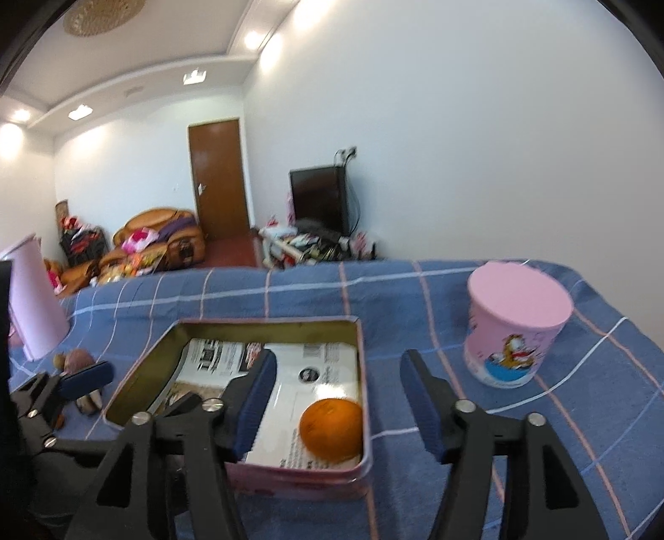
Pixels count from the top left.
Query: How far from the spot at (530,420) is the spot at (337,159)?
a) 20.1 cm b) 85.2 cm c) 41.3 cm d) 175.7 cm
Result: d
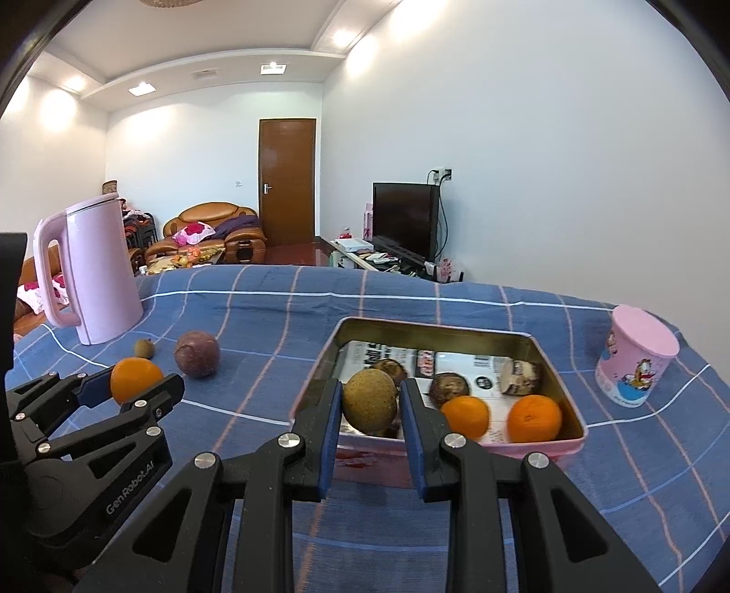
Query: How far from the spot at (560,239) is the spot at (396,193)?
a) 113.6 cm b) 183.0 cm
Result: a
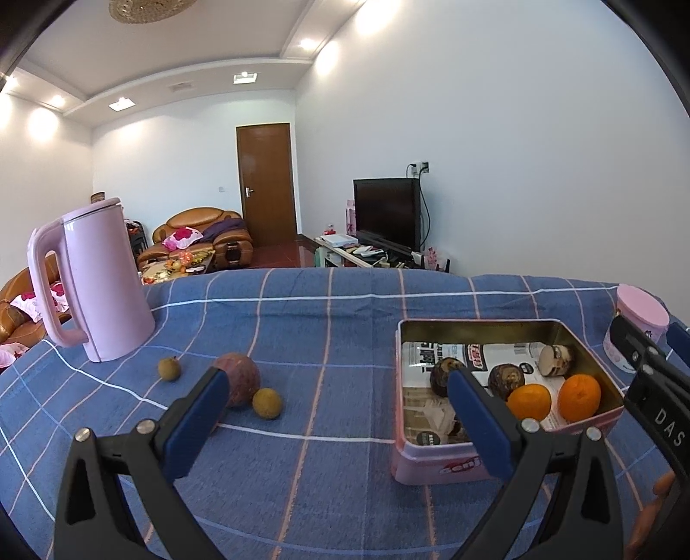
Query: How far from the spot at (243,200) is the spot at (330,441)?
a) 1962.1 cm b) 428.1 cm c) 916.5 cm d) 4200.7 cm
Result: b
